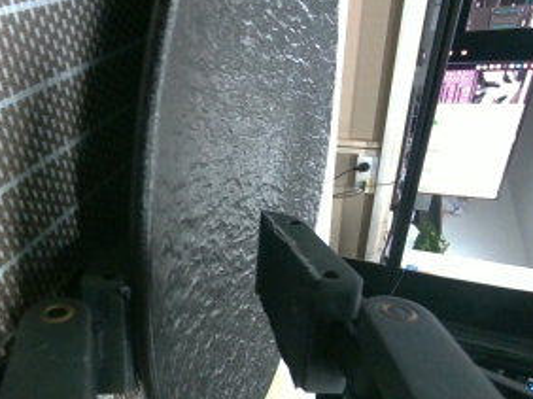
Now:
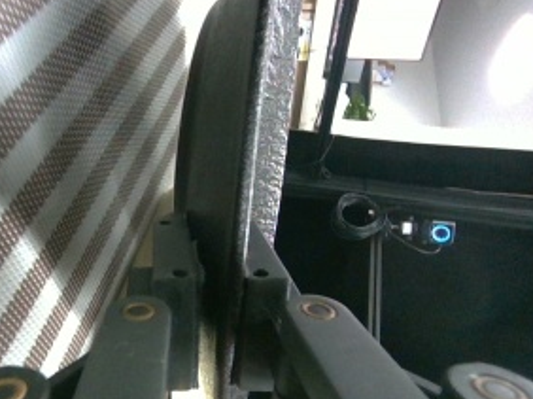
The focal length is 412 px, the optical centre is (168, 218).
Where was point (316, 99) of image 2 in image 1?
[383, 230]
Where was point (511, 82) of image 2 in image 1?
out of view
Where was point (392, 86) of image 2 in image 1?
[465, 216]
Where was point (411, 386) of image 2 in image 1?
on the gripper
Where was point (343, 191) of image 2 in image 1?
hidden
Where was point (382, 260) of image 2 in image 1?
out of view
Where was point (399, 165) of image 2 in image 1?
[481, 309]
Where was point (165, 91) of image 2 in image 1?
hidden
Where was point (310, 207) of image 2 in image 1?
hidden
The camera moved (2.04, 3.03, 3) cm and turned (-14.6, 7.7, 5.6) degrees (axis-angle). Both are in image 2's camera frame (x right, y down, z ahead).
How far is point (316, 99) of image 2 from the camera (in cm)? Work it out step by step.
Match in image 1: (383, 230)
Lens distortion: small
Corrected for the turn = (383, 230) rotated by (14.6, -7.7, -5.6) degrees = (317, 108)
Disparity in y = 108 − 99 = 9 px, too small to triangulate
Estimated depth ≈ 167.8 cm
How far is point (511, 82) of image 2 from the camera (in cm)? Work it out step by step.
Match in image 1: out of view, so can't triangulate
Estimated depth ≈ 319.0 cm
